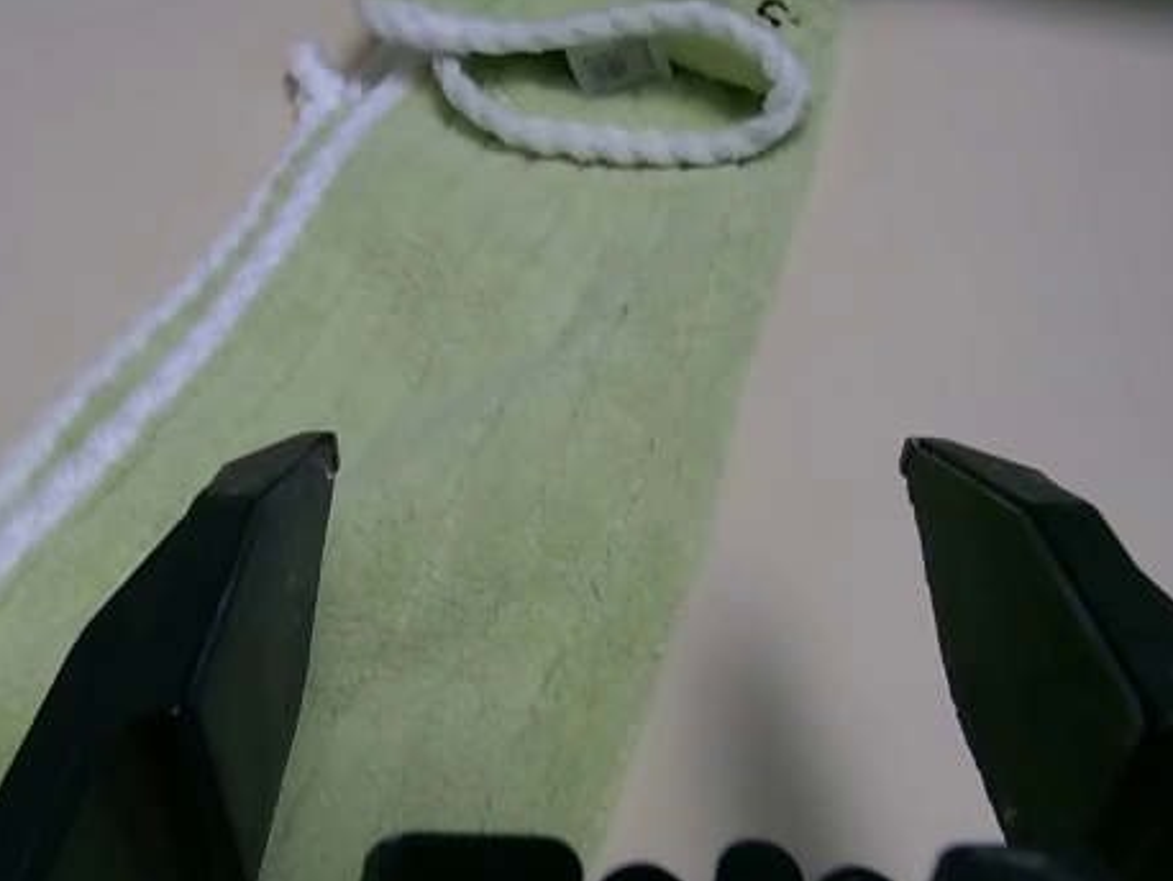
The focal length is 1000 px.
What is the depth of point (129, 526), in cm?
17.6
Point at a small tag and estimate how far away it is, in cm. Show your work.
Position in the image: (610, 65)
Endpoints: (574, 73), (665, 58)
Apparent size = √((665 - 574)² + (73 - 58)²) = 92 px
Real size ≈ 2.4 cm
Depth = focal length × real size / apparent size = 1000 × 2.4 / 92 = 26.1 cm
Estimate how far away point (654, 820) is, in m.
0.14
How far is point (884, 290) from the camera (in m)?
0.22
